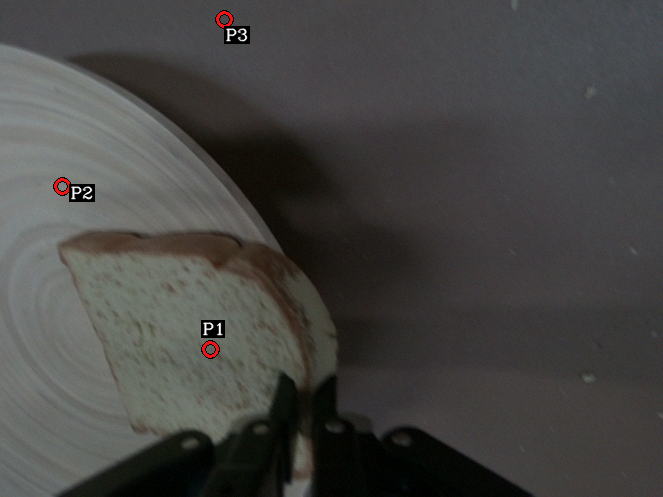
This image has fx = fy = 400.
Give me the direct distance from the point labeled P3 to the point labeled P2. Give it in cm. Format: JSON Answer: {"value_cm": 11.0}
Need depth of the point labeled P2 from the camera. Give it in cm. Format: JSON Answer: {"value_cm": 19.1}
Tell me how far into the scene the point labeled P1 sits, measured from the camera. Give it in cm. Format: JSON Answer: {"value_cm": 16.8}
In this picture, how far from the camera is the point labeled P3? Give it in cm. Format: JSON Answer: {"value_cm": 16.9}
